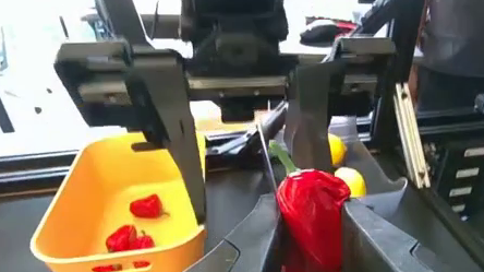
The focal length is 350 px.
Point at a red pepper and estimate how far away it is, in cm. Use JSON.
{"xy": [145, 207], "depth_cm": 41.2}
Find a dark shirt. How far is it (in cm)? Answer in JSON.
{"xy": [470, 27], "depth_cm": 63.5}
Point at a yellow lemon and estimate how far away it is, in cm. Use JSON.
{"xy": [359, 184], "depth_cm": 40.7}
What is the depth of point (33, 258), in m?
0.371
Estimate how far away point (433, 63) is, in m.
0.711
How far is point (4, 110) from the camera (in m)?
1.734
